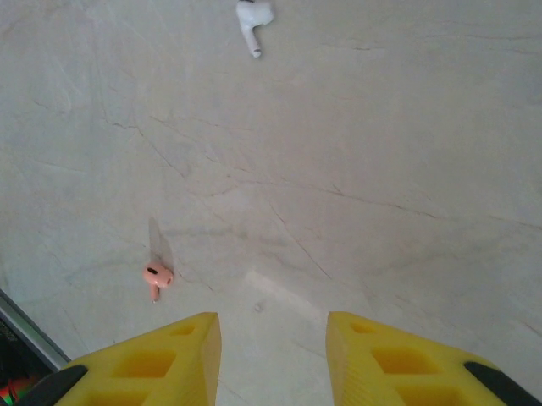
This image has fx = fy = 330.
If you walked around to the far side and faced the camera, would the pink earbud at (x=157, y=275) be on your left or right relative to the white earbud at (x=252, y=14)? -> Right.
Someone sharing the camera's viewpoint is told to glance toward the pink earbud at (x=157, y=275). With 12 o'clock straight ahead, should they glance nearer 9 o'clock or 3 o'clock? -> 9 o'clock.
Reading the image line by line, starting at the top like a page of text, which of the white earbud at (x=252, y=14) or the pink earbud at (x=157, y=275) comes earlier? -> The white earbud.
